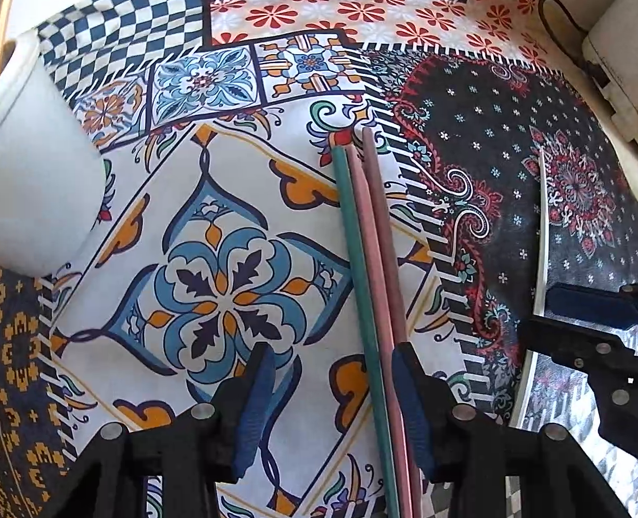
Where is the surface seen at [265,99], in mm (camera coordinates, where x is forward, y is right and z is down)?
(167, -32, -92)

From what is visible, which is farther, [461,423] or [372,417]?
[372,417]

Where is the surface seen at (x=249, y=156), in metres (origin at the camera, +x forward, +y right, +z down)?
(0.153, -0.035, -0.052)

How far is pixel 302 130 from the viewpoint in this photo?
0.161m

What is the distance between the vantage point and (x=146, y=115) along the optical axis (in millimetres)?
157

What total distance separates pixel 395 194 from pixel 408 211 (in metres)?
0.011

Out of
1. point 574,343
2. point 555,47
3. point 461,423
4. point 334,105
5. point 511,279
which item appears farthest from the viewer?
point 555,47

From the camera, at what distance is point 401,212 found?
0.152 metres

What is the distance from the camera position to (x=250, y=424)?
79 millimetres

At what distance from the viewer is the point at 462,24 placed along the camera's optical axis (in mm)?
223

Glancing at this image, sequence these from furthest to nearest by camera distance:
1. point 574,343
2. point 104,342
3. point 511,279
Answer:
point 511,279
point 104,342
point 574,343

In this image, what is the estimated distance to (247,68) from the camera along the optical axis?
17.0 centimetres

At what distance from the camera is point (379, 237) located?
142 millimetres

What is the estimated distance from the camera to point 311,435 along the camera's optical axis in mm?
118

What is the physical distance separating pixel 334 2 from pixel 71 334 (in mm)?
298

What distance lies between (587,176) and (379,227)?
0.196 m

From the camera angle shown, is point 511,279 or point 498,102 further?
point 498,102

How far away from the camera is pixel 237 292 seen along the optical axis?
133 millimetres

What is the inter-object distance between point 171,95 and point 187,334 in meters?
0.142

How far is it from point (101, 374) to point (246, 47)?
21.4 cm

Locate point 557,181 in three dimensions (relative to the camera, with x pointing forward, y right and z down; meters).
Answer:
(0.174, 0.166, -0.056)

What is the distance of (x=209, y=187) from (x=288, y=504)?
150mm

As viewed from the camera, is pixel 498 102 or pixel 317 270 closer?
pixel 317 270
